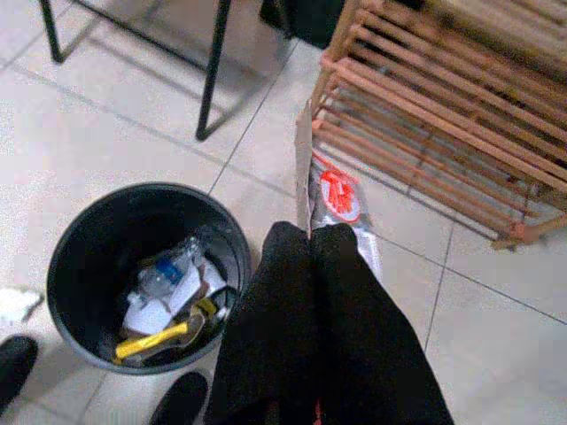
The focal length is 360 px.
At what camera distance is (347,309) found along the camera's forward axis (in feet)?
0.210

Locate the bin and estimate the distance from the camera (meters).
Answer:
(89, 239), 0.510 meters

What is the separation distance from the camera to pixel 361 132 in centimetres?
87.2

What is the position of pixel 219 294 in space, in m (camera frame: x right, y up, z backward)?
(-0.118, -0.160, -0.670)

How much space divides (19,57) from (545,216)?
134.6 cm

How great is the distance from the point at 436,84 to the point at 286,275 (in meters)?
0.673

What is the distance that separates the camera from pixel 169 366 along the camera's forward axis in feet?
1.497

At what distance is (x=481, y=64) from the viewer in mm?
702

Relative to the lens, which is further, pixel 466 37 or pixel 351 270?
pixel 466 37

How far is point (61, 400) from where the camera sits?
1.992 feet

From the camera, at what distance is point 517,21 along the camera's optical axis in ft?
1.407

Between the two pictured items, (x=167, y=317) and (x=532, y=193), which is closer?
(x=167, y=317)

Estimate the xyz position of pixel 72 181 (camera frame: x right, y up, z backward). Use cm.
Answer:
(-44.3, 5.7, -75.1)

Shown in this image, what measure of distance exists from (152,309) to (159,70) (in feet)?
1.935

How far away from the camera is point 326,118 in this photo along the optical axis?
34.47 inches

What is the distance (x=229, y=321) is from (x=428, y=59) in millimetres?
902

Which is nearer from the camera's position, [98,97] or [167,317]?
[167,317]

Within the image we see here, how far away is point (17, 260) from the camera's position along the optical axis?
678 millimetres
